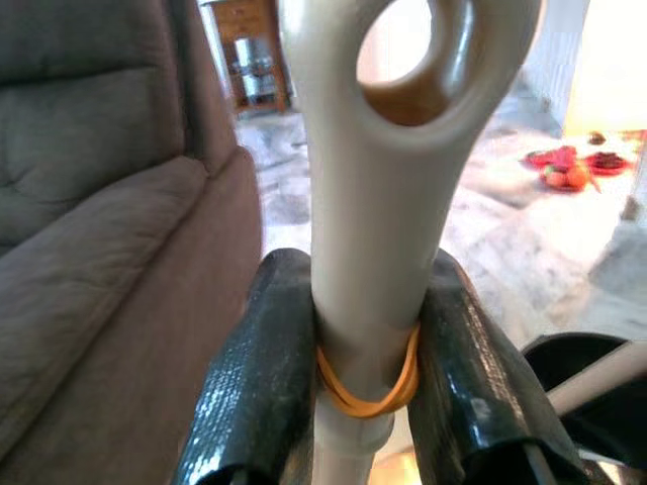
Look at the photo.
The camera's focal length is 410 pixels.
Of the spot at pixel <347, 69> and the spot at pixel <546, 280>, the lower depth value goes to the spot at pixel <347, 69>.
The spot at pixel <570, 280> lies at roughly 46.9 inches from the camera.
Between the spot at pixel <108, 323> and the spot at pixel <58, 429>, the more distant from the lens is the spot at pixel <108, 323>.
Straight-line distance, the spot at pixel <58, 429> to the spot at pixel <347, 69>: 21.9 inches.
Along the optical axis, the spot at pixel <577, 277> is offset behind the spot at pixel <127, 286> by 23.5 inches.
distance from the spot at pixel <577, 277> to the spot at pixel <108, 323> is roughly 47.7 inches
